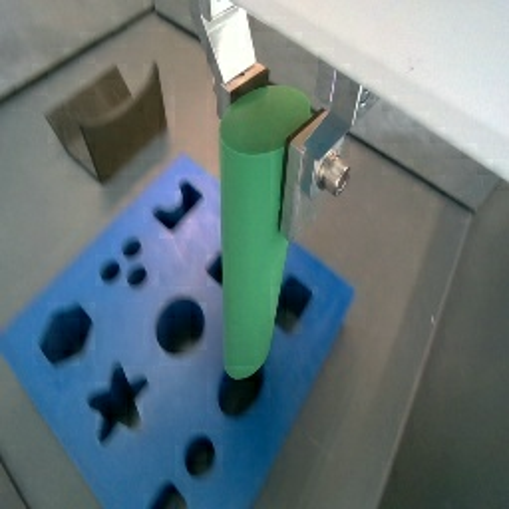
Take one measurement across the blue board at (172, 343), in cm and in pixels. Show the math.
Real span ≈ 22.3 cm
Edge pixels: (83, 254), (277, 448)
Span in the image = √((277 − 83)² + (448 − 254)²) = 274 px
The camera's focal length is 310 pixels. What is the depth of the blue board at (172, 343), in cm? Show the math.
Depth = focal length × real span / span in the image = 310 × 22.3 / 274 = 25.2 cm
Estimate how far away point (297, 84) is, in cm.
49.8
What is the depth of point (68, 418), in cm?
23.7
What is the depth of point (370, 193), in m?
0.419
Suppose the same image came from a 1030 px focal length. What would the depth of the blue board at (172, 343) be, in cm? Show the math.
Depth = focal length × real span / span in the image = 1030 × 22.3 / 274 = 83.8 cm
